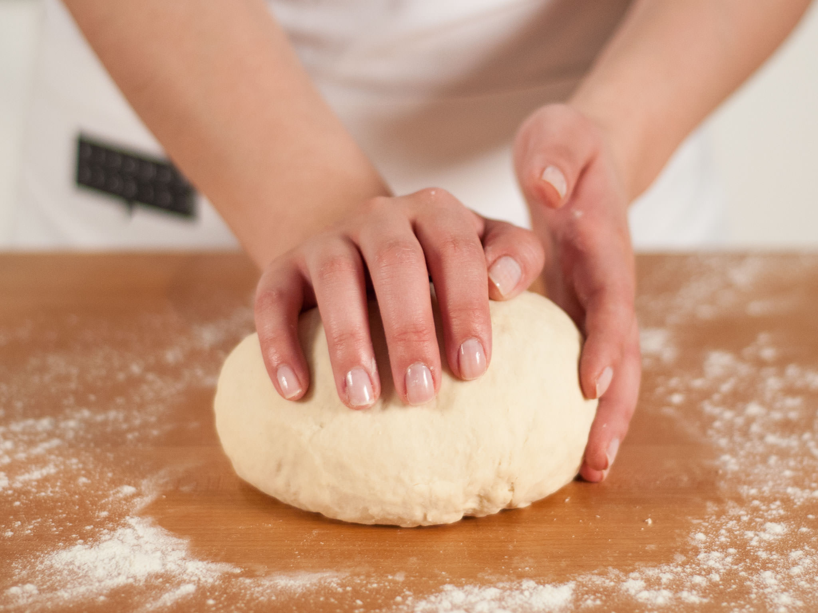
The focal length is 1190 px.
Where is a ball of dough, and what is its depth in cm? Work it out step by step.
Pixel: (424, 439)
Opposite edges: (225, 446), (594, 407)
Apparent span = √((594 − 225)² + (446 − 407)²) = 371 px
Actual span ≈ 16.0 cm
Depth = focal length × actual span / apparent span = 1190 × 16.0 / 371 = 51.3 cm
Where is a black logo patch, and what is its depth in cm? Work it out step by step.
Pixel: (133, 178)
Opposite edges: (77, 155), (195, 202)
Apparent span = √((195 − 77)² + (202 − 155)²) = 127 px
Actual span ≈ 8.8 cm
Depth = focal length × actual span / apparent span = 1190 × 8.8 / 127 = 82.5 cm
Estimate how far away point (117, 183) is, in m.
0.820
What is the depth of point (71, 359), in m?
0.677
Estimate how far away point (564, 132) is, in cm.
57.4
